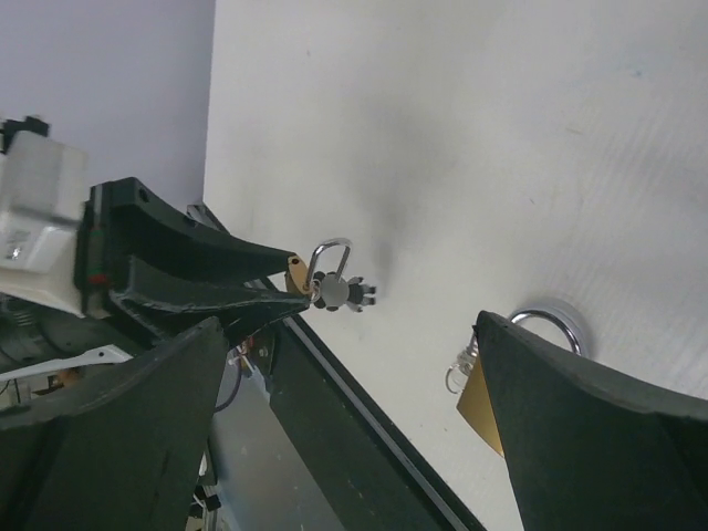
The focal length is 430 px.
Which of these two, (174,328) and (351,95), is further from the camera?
(351,95)

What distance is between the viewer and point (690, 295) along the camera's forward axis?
193 mm

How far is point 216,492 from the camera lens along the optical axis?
85.3 cm

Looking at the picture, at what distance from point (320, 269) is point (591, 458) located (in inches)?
15.14

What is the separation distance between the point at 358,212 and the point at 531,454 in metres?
0.304

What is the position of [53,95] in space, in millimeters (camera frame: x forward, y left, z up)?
(625, 442, 257)

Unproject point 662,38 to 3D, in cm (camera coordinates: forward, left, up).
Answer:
(19.3, -13.8, 10.5)

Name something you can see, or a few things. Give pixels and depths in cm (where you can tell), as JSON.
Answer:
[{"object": "small padlock", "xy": [297, 273], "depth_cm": 29.0}, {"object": "keys", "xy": [345, 292]}]

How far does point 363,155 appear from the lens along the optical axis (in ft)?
1.232

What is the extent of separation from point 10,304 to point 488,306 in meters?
0.274

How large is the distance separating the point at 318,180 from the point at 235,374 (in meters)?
0.399

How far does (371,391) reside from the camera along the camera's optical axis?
1.318ft

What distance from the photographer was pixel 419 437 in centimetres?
35.4

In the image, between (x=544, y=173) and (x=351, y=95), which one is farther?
(x=351, y=95)

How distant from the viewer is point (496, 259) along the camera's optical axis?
27.6cm

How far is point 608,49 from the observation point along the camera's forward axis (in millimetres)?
210

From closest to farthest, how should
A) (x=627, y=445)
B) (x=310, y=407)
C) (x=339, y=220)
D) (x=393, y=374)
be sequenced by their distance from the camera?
(x=627, y=445), (x=393, y=374), (x=339, y=220), (x=310, y=407)

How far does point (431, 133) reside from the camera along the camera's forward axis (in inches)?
12.16
